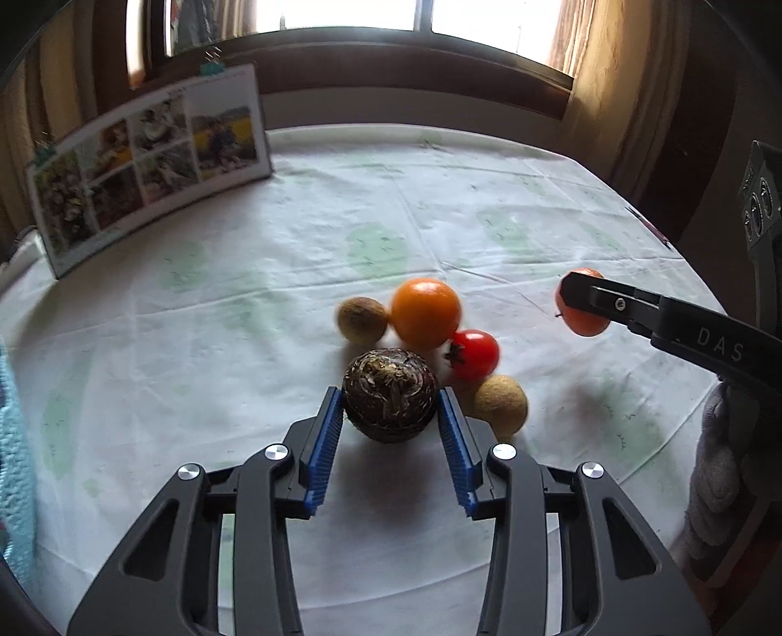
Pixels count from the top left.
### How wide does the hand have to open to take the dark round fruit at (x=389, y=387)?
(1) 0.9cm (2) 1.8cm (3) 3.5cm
3

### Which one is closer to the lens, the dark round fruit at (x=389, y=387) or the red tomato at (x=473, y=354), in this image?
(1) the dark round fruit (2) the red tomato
1

